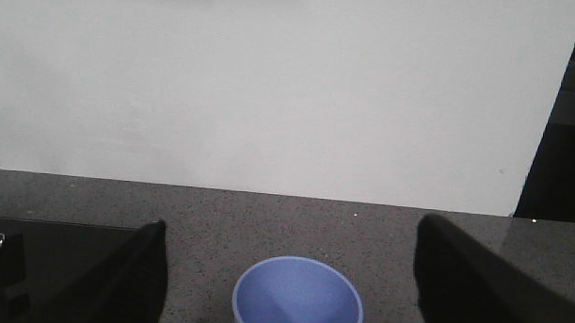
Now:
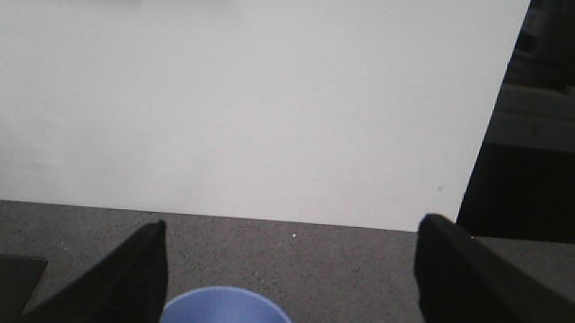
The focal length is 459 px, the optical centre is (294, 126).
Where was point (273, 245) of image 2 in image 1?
[336, 223]
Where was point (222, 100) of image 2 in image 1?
[288, 88]
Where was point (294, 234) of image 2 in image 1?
[355, 214]
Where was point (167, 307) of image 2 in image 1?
[245, 274]
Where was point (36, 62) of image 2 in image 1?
[125, 57]
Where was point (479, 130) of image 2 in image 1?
[544, 113]
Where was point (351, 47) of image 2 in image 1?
[411, 34]
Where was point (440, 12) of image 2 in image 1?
out of view
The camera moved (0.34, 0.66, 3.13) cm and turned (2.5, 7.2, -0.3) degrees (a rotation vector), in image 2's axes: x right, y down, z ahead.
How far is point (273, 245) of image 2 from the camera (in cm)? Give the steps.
Match in image 1: (336, 223)
Lens distortion: small
Corrected for the turn = (336, 223) rotated by (-2.5, -7.2, 0.3) degrees = (278, 244)
Shift in x = 278 − 273 = 5 px, too small to triangulate
Depth ≈ 51.7 cm
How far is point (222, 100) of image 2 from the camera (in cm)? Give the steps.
Match in image 1: (288, 88)
Lens distortion: small
Corrected for the turn = (288, 88) rotated by (-2.5, -7.2, 0.3) degrees = (230, 108)
Shift in x = 230 − 222 = 8 px, too small to triangulate
Depth ≈ 49.4 cm
